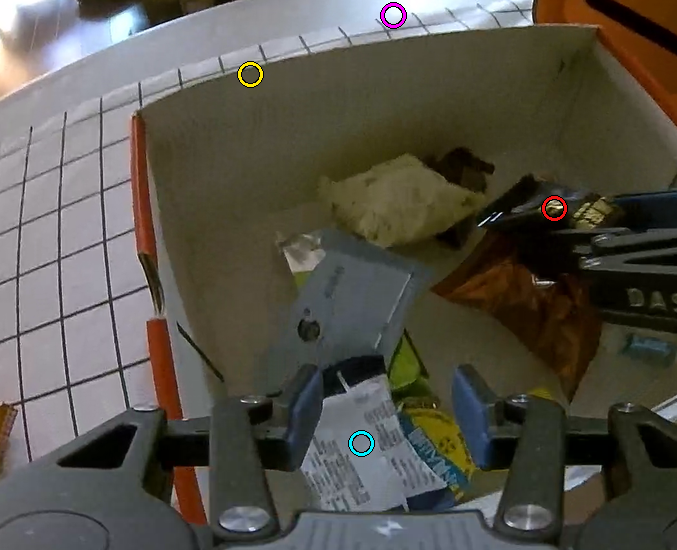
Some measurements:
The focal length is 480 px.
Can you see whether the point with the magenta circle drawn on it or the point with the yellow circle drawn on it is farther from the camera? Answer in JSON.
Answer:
{"value": "point with the magenta circle drawn on it"}
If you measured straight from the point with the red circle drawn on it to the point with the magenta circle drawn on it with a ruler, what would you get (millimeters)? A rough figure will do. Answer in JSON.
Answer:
{"value_mm": 321}
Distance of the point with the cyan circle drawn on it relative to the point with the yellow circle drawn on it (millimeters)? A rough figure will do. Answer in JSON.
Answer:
{"value_mm": 179}
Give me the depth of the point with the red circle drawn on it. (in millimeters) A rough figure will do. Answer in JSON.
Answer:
{"value_mm": 192}
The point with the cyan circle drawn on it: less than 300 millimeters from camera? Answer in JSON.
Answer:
{"value": true}
